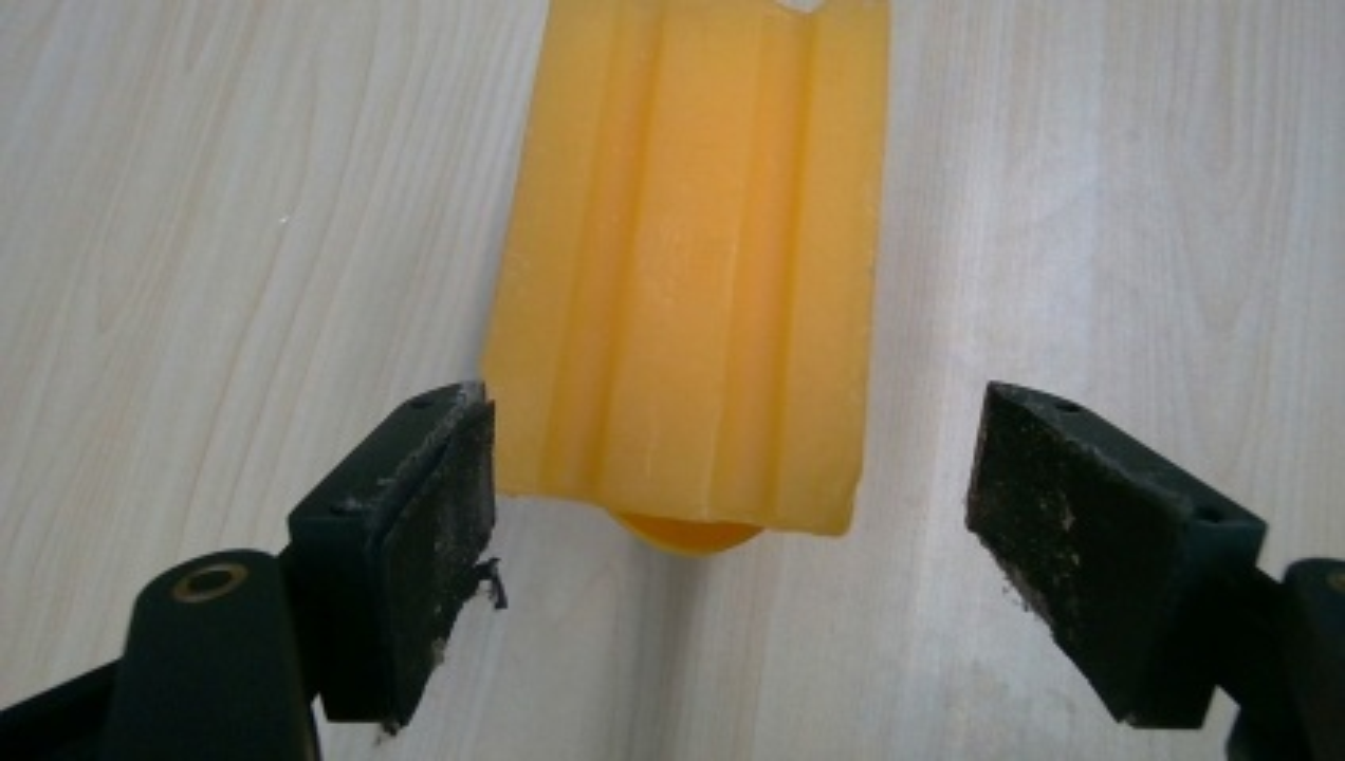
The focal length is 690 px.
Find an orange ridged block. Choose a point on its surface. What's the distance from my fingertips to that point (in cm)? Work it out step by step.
Where the fingertips would meet: at (731, 426), depth ~ 11.4 cm
Orange ridged block: at (680, 340), depth ~ 12.5 cm
Ahead = object depth - fingertip depth = 12.5 - 11.4 = 1.1 cm
Right of the fingertips ~ -0.8 cm
Down from the fingertips ~ -1.5 cm
Straight-line distance = sqrt(ahead**2 + right**2 + down**2) = sqrt(1.1**2 + (-0.8)**2 + (-1.5)**2) = 2.0 cm
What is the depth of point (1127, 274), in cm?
20.9
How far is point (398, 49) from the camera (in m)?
0.245
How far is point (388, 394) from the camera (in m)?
0.218
